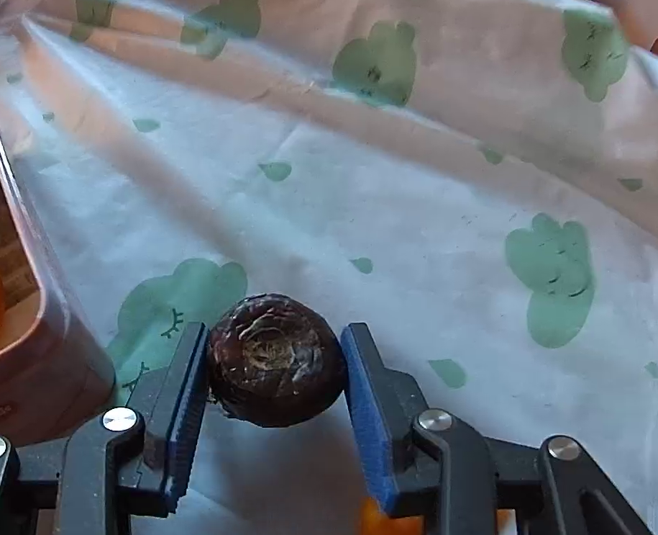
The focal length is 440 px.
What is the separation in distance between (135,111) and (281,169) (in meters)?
0.077

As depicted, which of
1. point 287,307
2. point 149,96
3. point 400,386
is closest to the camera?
point 400,386

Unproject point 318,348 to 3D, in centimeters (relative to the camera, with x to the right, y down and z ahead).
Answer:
(-0.3, 2.1, 11.2)

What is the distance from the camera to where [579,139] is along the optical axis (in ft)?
0.627

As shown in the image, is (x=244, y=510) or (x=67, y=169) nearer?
(x=244, y=510)

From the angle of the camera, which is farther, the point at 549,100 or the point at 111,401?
the point at 549,100

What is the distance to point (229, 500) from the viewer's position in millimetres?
109

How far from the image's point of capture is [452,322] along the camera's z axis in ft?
0.488

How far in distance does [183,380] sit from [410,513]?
0.182ft

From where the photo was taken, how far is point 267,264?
15.2 cm

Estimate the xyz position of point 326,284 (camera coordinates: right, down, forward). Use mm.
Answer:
(-1, 6, 150)

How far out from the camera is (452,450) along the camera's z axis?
0.074 m

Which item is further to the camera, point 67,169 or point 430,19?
point 430,19

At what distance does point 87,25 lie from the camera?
223 mm

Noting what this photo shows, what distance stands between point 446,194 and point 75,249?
0.498 ft

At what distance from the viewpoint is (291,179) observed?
0.581 ft

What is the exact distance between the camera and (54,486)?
6.1cm

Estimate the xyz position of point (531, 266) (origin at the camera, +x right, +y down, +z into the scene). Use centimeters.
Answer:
(8.2, 0.1, 16.5)

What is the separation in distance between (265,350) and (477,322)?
80 mm

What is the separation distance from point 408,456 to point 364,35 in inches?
8.15

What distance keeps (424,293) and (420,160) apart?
0.221ft

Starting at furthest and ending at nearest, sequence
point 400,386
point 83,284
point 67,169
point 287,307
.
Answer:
point 67,169, point 83,284, point 287,307, point 400,386

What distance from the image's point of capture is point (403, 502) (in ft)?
0.228
